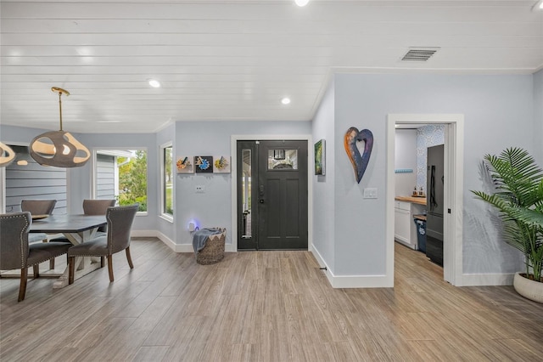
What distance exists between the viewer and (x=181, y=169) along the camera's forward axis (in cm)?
419

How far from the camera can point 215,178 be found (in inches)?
167

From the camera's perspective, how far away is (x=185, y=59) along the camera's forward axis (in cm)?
250

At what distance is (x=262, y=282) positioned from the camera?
9.65 feet

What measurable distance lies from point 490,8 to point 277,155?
10.0ft

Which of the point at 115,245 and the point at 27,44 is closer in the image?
the point at 27,44

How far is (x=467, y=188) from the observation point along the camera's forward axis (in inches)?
110

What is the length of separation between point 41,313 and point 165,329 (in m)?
1.32

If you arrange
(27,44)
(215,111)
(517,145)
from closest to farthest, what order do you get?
1. (27,44)
2. (517,145)
3. (215,111)

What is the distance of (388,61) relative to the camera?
2.56 meters

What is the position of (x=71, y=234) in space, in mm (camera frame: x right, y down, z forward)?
(-2613, 704, 3090)

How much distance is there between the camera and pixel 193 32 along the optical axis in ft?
6.91

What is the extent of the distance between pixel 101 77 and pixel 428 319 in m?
4.32

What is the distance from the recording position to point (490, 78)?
2807 mm

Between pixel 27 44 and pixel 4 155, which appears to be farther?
pixel 4 155

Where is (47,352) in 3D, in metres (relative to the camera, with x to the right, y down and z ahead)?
(-1.68, 1.28, 1.77)

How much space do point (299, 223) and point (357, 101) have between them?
2367 millimetres

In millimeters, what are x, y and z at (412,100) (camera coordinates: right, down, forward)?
(1674, -950, 2801)

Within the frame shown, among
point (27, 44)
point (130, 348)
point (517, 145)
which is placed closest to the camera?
point (130, 348)

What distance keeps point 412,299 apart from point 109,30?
3.91 m

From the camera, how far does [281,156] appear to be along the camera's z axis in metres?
4.30

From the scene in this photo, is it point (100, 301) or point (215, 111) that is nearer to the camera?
point (100, 301)

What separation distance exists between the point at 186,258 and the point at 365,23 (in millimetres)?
3888
